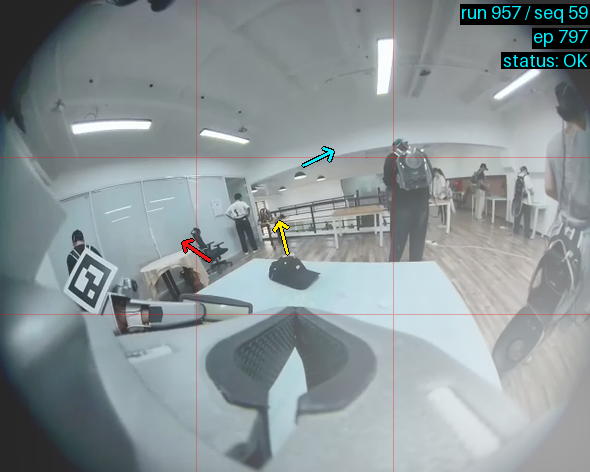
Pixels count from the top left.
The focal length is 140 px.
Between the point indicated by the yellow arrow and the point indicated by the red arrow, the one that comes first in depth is the point indicated by the red arrow.
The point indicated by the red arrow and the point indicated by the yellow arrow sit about 2.51 metres from each other.
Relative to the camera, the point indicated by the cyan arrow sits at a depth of 3.29 metres.
